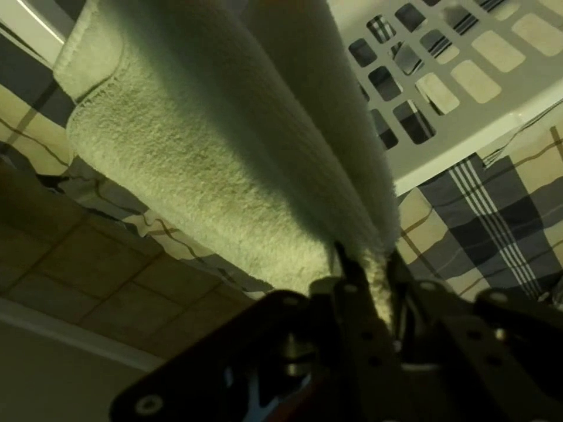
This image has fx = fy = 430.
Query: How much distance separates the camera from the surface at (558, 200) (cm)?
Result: 77.1 centimetres
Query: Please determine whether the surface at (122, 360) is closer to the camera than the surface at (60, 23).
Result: Nope
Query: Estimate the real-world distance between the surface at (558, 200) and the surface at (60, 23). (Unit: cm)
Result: 81.7 centimetres
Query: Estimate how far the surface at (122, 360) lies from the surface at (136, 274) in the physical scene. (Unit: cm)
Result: 46.0 centimetres
